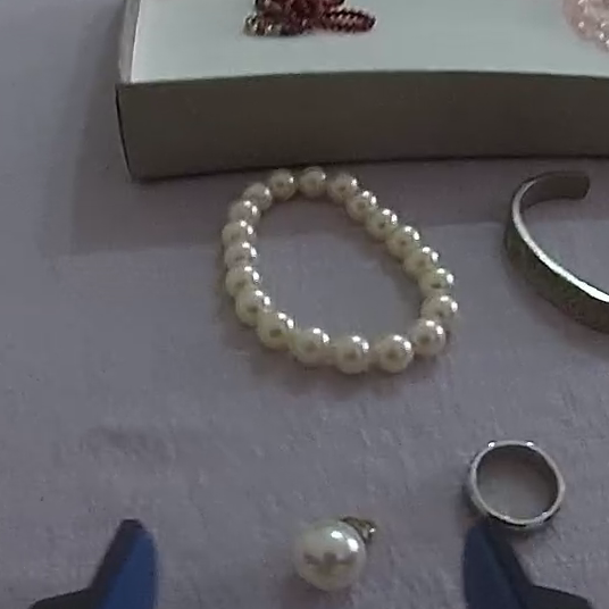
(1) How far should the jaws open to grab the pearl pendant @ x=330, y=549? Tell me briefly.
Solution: 1.3 cm
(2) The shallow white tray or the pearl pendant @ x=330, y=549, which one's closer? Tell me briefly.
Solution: It's the pearl pendant.
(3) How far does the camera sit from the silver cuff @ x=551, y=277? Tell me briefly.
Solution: Around 18.0 cm.
